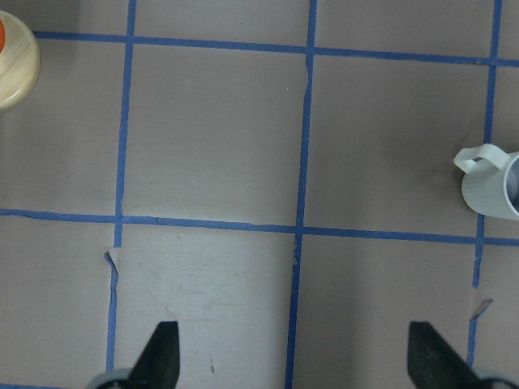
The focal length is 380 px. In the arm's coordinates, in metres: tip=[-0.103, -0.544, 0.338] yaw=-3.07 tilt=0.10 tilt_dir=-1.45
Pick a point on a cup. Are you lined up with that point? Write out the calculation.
Cup: at (491, 182)
Where the gripper would land: (272, 238)
Error right in the picture: about 0.247 m
Error up in the picture: about 0.070 m
Picture right, in the arm's axes = (cos(yaw), sin(yaw)) = (cos(-3.07), sin(-3.07)) = (-0.997, -0.072)
Picture up, in the arm's axes = (-sin(yaw), cos(yaw)) = (0.072, -0.997)
Move = error right * picture right + error up * picture up = 0.247 * (-0.997, -0.072) + 0.070 * (0.072, -0.997) = (-0.241, -0.088) m
New position = tip + move = (-0.103, -0.544) + (-0.241, -0.088) = (-0.344, -0.632) m
Distance to move = sqrt((-0.241)^2 + (-0.088)^2) = 0.257 m
Lined up (within 0.02 m)? 0.257 >= 0.02, so no
